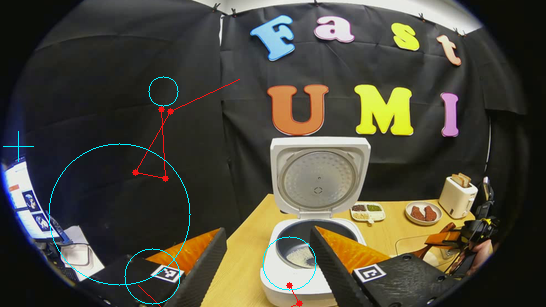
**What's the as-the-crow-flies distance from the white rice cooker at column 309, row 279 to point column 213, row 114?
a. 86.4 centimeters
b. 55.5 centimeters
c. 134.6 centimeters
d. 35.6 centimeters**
a

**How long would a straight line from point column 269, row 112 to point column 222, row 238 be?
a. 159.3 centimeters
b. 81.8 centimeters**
b

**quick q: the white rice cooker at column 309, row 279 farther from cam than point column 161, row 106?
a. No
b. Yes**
a

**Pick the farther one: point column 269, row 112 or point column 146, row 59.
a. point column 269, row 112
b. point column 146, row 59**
a

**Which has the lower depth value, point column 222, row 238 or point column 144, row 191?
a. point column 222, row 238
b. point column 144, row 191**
a

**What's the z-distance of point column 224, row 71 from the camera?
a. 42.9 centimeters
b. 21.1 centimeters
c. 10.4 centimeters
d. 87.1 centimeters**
d

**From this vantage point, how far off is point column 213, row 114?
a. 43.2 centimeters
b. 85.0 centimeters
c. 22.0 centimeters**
b

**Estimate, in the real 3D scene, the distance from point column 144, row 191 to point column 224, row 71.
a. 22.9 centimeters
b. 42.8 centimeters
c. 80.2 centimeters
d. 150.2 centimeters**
c

